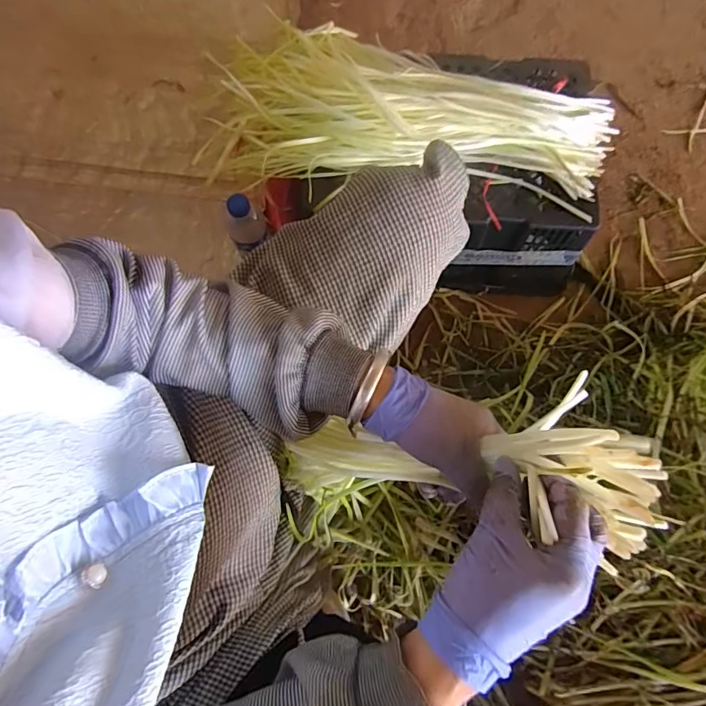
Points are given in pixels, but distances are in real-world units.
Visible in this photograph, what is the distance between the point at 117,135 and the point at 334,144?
493 mm

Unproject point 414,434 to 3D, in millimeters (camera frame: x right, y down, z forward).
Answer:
(40, 53, 298)

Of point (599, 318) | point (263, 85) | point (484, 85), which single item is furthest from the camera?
point (599, 318)

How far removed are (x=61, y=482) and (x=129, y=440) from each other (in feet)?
0.163

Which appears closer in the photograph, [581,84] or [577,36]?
[581,84]

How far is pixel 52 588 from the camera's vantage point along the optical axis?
227mm

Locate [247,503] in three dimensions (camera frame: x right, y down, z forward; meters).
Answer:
(-0.085, 0.122, 0.375)

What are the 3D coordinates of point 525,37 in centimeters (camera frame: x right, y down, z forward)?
(34.2, -62.6, 91.2)

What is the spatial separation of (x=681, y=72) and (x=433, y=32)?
47.6 centimetres

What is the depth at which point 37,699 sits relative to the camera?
19.3 cm

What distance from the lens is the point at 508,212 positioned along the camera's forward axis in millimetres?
634

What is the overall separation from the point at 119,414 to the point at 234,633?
226 mm

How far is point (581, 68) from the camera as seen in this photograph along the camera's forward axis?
26.97 inches

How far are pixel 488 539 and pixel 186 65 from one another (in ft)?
3.281

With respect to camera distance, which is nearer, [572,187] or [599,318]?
[572,187]

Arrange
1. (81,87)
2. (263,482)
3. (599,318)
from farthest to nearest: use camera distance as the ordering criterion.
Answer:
(81,87) → (599,318) → (263,482)

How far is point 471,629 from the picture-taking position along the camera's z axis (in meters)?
0.240

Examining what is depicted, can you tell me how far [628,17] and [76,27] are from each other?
1094mm

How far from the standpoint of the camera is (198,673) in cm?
37.1

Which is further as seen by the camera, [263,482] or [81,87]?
[81,87]

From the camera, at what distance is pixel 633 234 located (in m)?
0.802

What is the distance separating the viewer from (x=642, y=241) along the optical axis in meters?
0.797

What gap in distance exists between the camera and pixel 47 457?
234 mm
